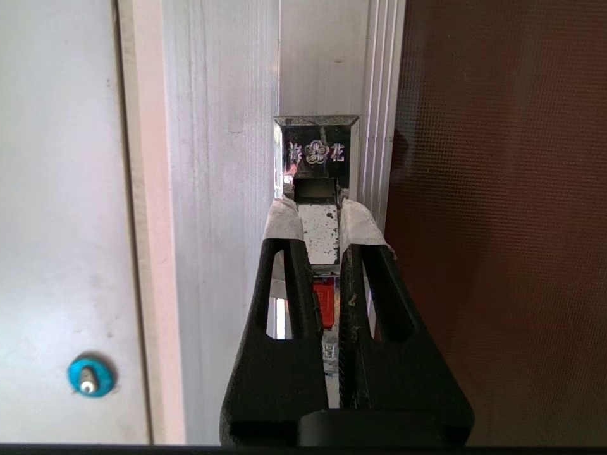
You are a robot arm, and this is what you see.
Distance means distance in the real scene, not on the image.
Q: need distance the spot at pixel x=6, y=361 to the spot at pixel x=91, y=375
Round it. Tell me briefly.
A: About 4in apart.
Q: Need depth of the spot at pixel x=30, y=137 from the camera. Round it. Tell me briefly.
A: That's 14in.
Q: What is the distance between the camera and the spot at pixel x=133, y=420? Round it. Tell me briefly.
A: I'd say 17in.
